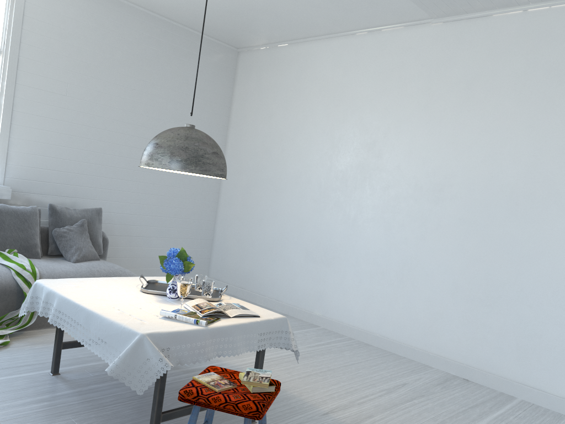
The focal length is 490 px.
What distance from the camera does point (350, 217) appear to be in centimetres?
592

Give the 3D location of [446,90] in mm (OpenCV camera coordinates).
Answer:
(1739, -1382, 5201)

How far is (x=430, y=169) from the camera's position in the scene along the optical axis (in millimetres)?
5269

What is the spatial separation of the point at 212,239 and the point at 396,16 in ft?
13.6

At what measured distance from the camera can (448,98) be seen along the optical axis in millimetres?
5175

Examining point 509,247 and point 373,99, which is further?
point 373,99

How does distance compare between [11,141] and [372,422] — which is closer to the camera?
[372,422]

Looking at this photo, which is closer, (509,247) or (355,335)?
(509,247)

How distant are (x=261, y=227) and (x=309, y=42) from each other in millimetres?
2601

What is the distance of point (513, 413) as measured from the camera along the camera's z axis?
13.5ft

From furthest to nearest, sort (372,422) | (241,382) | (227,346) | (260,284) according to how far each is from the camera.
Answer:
(260,284) → (372,422) → (227,346) → (241,382)

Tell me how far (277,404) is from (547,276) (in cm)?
271

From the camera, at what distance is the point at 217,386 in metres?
2.35

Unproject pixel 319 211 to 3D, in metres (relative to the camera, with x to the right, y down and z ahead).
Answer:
(0.47, -0.12, 6.26)

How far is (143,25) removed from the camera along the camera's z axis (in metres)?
6.35

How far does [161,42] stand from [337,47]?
236 cm

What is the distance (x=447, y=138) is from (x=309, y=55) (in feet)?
7.79

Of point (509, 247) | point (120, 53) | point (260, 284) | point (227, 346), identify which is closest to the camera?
point (227, 346)

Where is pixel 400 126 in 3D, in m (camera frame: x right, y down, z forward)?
(1.33, -1.07, 5.54)

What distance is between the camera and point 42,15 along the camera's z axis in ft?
17.9

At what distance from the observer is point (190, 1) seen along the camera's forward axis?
230 inches

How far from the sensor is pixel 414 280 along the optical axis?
17.4 feet

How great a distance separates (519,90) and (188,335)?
3912mm
